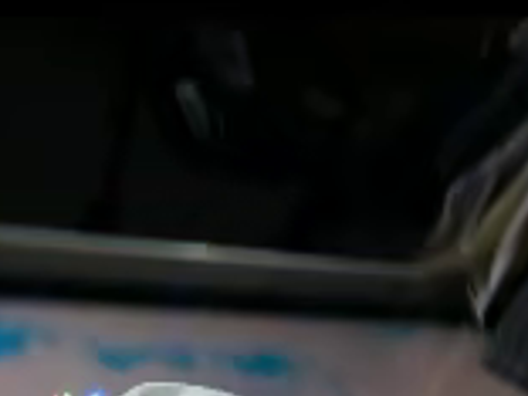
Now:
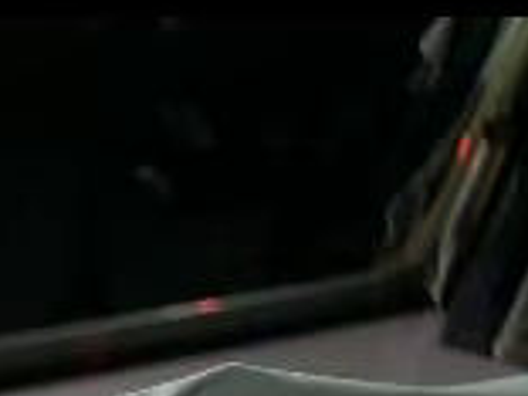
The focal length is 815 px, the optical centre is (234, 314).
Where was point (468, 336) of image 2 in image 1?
[512, 357]
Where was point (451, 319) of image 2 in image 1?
[495, 341]
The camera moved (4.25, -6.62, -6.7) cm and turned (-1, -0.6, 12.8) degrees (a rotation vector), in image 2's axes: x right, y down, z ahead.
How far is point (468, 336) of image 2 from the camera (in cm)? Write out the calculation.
Match in image 1: (512, 357)
Lens distortion: small
Without the rotation = (512, 357) rotated by (1, 0.6, -12.8) degrees = (523, 279)
Shift in y = 279 - 336 = -57 px
Pixels from centre = 279 - 314 = -35 px
Depth = (focal length * move down - pixels from centre * move ahead) / shift = (815 * (-6.62) - (-35) * (-6.7)) / (-57) = (-5395.3 - 234.5) / (-57) = -5629.8 / (-57) = 98.8 cm
